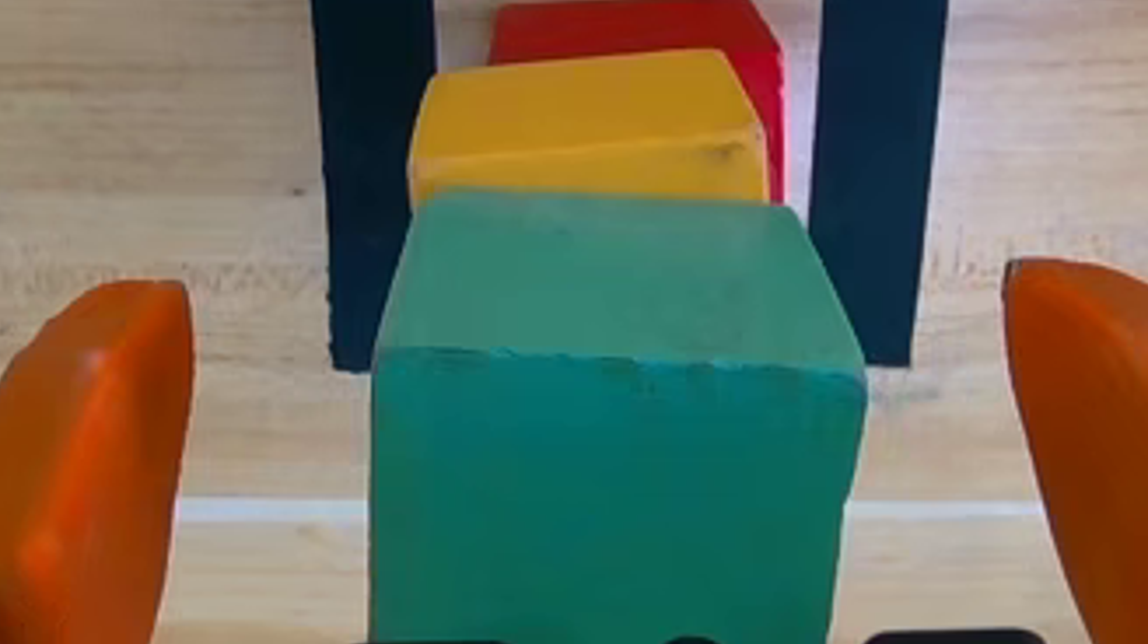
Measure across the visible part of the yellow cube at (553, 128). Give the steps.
Actual span ≈ 4.0 cm
Opposite edges: (413, 131), (759, 124)
Span in pixels = √((759 - 413)² + (131 - 124)²) = 346 px
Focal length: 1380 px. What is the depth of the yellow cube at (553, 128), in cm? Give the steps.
Depth = focal length · actual span / span in pixels = 1380 · 4.0 / 346 = 16.0 cm
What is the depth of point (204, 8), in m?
0.22
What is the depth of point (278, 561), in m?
0.26
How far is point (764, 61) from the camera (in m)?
0.19
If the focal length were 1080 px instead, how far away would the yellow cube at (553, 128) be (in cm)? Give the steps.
Depth = focal length · actual span / span in pixels = 1080 · 4.0 / 346 = 12.5 cm
